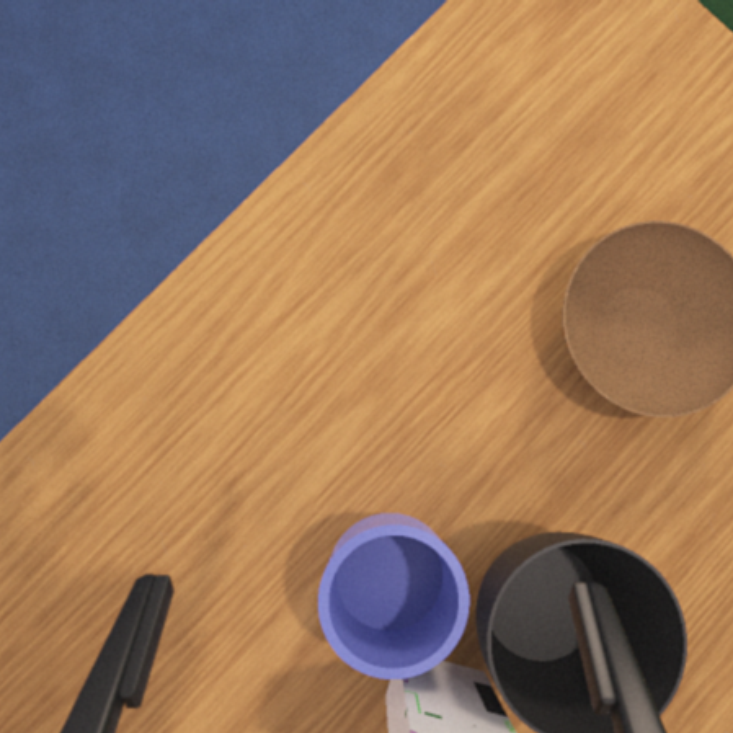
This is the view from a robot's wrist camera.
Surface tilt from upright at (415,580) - 90 degrees
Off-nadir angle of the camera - 7 degrees
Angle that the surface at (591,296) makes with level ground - 40 degrees
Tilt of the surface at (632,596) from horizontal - 81 degrees
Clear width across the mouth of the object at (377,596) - 0.062 meters
